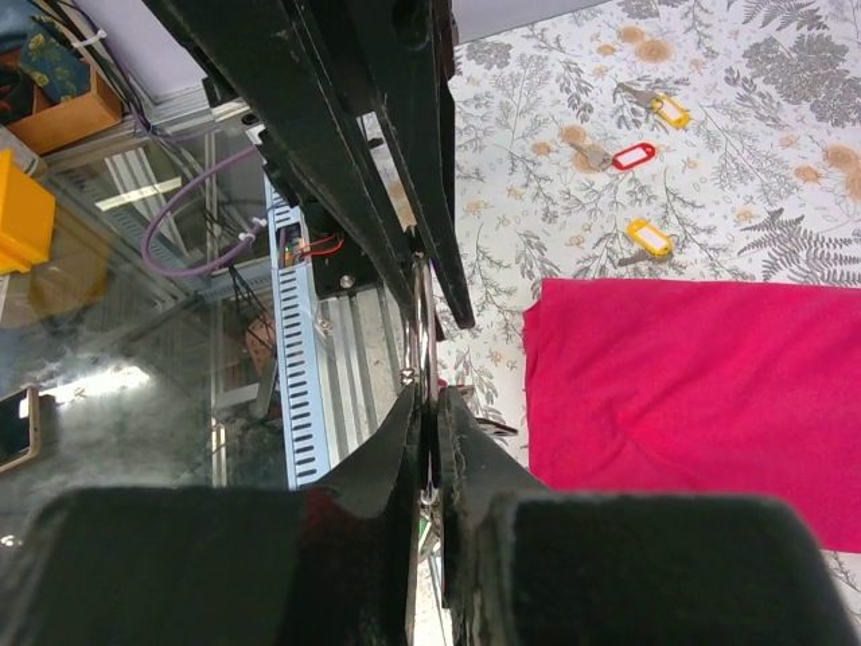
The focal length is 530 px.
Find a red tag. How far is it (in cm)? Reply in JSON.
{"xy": [632, 156], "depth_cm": 55.8}
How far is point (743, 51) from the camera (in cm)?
59.7
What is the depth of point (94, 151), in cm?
71.5
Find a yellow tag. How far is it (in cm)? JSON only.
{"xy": [647, 237], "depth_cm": 51.0}
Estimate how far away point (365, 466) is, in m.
0.088
